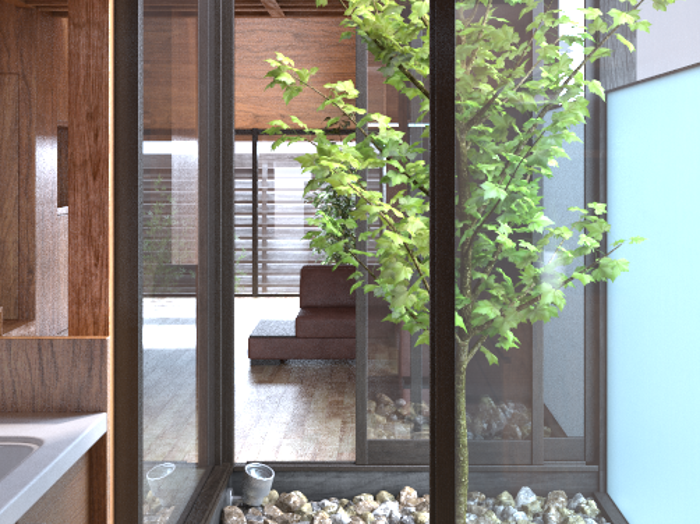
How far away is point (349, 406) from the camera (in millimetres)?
6403

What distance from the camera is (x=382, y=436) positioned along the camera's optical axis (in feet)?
16.9

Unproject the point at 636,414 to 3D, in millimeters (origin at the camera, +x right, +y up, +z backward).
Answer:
(699, -370, -3040)

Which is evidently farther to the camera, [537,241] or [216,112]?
[216,112]

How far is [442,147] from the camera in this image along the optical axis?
2.98 meters

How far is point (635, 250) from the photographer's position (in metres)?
3.01

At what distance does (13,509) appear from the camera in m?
1.67

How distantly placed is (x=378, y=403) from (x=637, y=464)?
219 centimetres

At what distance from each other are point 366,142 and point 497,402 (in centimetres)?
146

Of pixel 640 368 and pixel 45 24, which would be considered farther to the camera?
pixel 45 24

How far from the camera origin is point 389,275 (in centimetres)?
383

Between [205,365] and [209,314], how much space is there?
0.22 meters

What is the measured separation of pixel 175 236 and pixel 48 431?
6.55 ft

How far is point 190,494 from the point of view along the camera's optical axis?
14.6 feet

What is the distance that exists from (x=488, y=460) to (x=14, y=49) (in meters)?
6.22

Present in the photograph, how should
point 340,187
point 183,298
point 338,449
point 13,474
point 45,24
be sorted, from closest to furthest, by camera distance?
point 13,474 < point 340,187 < point 183,298 < point 338,449 < point 45,24

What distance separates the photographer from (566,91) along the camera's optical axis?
2.98 m

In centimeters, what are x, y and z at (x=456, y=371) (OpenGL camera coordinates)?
(26, -26, -304)

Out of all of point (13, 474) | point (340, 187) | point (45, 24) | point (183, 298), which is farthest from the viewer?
point (45, 24)

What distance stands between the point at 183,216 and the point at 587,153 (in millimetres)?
1685

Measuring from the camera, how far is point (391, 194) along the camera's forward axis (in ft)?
16.7

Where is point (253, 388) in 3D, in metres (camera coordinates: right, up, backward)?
(-0.53, -0.69, -6.92)

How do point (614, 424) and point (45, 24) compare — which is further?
point (45, 24)
